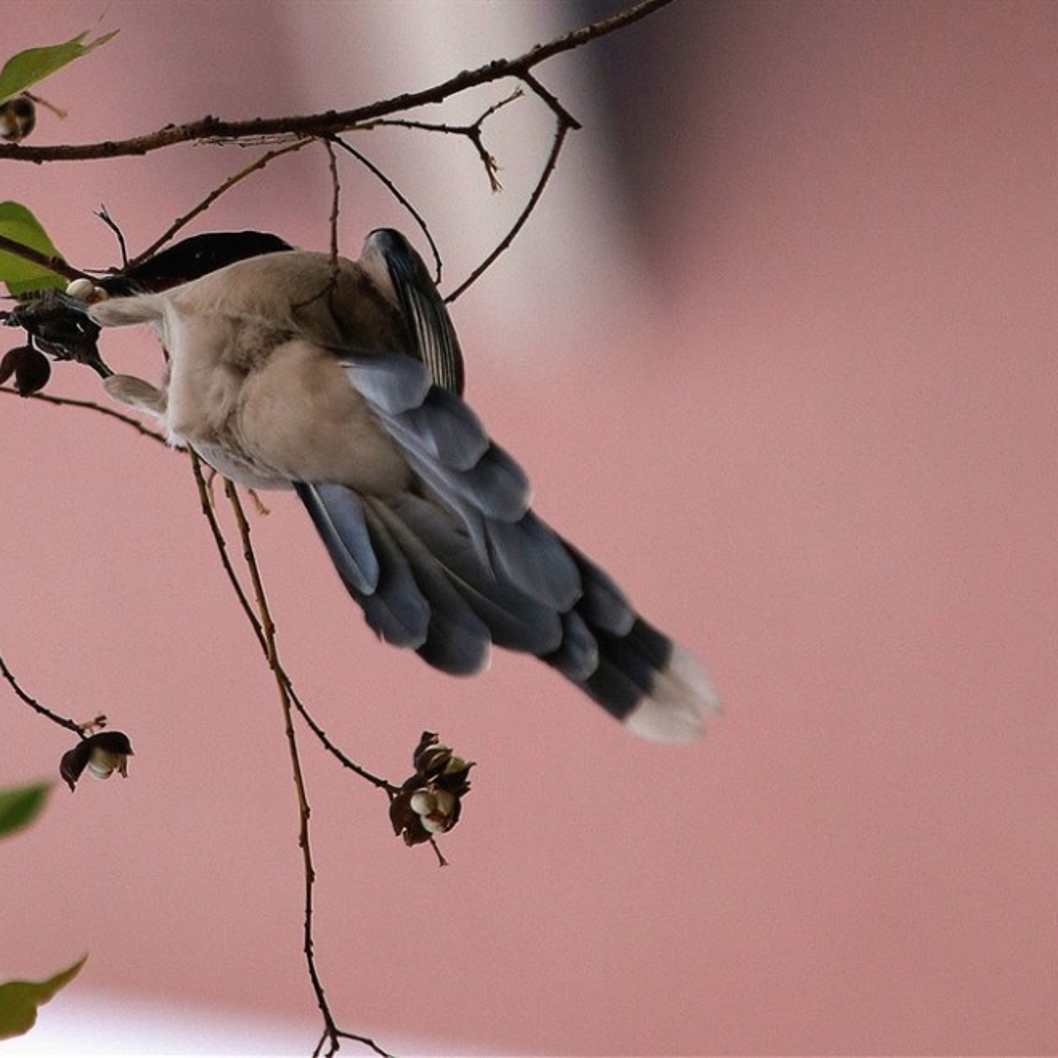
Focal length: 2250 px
is the camera less than 31 cm away from the spot at (305, 408)
no

What is the depth value of the bird in cm? Leave out the unit.
66.1

Work out how far the spot at (265, 333) is from the camera's viewpoint. I need it in cm. Leave out the unit.
66.4

I want to know how far the spot at (248, 304) is from the camera. I need it in cm. Leave out the unit.
66.8

Report the depth value at the spot at (464, 623). I need it in cm. Leave out the unit.
65.3

